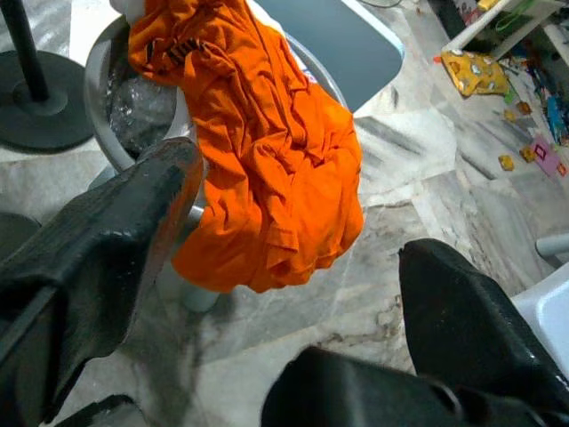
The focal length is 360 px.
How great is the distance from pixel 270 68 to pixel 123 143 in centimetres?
18.3

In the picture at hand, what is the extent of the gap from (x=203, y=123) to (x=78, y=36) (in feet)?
3.147

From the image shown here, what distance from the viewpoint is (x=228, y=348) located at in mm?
904

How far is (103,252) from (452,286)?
69mm

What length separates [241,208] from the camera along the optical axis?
1.148ft

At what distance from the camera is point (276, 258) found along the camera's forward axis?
0.337 metres

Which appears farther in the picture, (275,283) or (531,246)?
(531,246)

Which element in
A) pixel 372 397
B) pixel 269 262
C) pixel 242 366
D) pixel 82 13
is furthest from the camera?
pixel 82 13

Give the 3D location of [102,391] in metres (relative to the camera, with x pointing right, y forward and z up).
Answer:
(-0.387, 0.776, -0.391)

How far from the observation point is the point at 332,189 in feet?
1.269

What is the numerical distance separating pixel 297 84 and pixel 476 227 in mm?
1274

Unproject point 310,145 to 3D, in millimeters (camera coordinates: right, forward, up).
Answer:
(33, 418, 76)

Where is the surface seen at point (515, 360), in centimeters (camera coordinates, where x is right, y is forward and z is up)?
(4.0, 6.1, -2.6)

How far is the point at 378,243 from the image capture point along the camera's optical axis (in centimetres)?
120.2

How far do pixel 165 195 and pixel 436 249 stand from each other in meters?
0.067

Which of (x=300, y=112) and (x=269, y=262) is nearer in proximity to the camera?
(x=269, y=262)

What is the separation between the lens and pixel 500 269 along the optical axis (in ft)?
4.559

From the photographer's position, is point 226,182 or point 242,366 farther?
point 242,366

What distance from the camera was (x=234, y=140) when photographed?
38.9cm

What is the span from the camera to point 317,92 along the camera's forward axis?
455 mm

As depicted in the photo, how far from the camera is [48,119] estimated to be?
922mm

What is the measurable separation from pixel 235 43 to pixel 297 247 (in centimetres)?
22.3

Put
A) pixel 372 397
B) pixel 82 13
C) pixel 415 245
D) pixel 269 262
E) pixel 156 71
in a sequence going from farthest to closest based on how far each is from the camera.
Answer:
pixel 82 13 > pixel 156 71 > pixel 269 262 > pixel 415 245 > pixel 372 397
